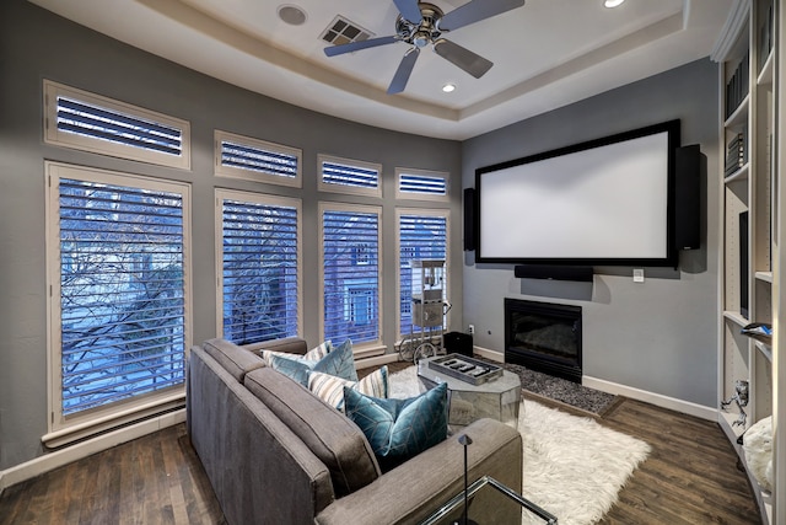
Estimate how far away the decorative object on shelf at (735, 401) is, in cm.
238.0
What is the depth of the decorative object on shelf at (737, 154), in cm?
249.2
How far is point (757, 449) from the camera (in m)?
1.72
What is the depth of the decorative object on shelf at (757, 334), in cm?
178.7
